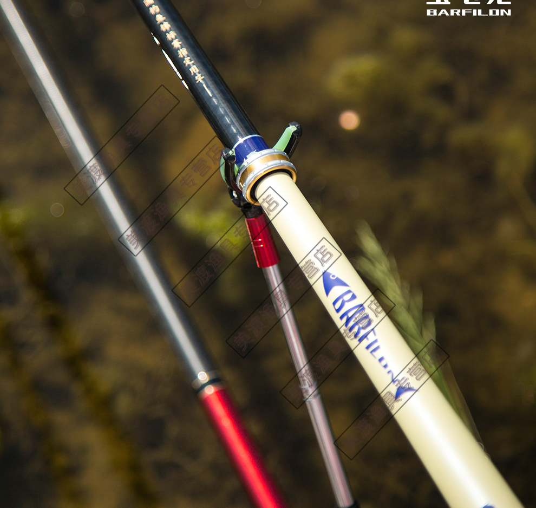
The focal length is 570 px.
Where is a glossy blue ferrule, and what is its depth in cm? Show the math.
Location: (248, 147)
Edge pixels: (235, 155), (262, 138)
Apparent size = √((262 − 235)² + (155 − 138)²) = 32 px
True size ≈ 2.2 cm
Depth = focal length × true size ÷ apparent size = 570 × 2.2 ÷ 32 = 39.2 cm
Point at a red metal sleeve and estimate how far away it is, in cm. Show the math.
Location: (262, 242)
Edge pixels: (254, 217), (269, 266)
Apparent size = √((269 − 254)² + (266 − 217)²) = 51 px
True size ≈ 3.9 cm
Depth = focal length × true size ÷ apparent size = 570 × 3.9 ÷ 51 = 43.6 cm
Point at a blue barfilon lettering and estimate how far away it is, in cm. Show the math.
Location: (357, 323)
Edge pixels: (325, 271), (403, 392)
Apparent size = √((403 − 325)² + (392 − 271)²) = 144 px
True size ≈ 8.8 cm
Depth = focal length × true size ÷ apparent size = 570 × 8.8 ÷ 144 = 34.8 cm
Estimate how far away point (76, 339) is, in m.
0.59
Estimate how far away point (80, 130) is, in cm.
44.2
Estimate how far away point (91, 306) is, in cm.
59.5
